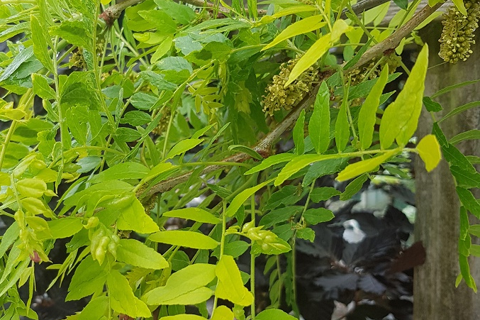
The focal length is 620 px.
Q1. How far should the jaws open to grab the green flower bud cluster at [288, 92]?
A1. 1.9 cm

